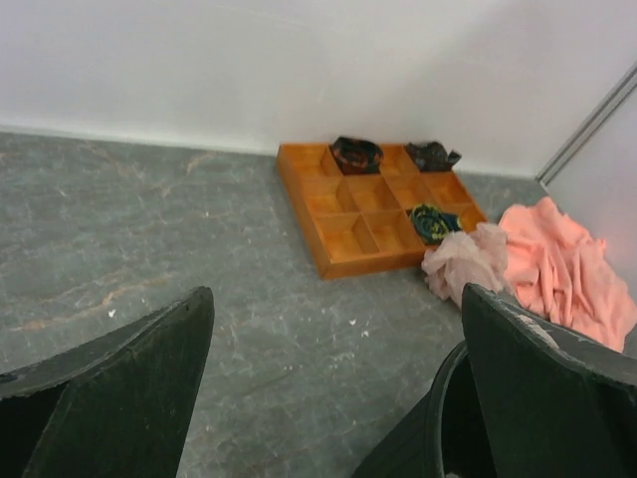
The spot at pixel column 173, row 404: more than 200 mm from the lens or not? Return a boolean.
false
At what distance from the camera does the spot at pixel column 489, row 150 appear (millimeters)? No need to be exact.
946
So how far away from us is the spot at pixel column 588, row 266 in this picture (millimeters)? No need to be exact.
795
Is the spot at pixel column 141, row 48 less than 330 mm away from where the picture was taken? Return a boolean.
false
Which is the closer of the two, the spot at pixel column 301, row 164 or the spot at pixel column 545, row 458?
spot at pixel column 545, row 458
From the camera, how far is the spot at pixel column 140, row 111 (millimeters)? No need to be exact.
710
